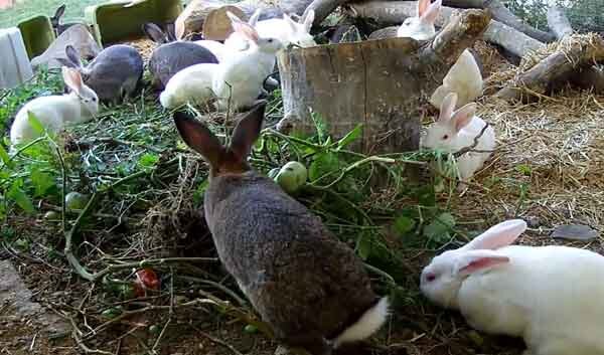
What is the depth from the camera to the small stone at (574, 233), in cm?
241.7
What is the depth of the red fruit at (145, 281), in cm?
199.6
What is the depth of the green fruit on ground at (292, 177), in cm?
209.8
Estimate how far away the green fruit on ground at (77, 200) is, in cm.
235.4
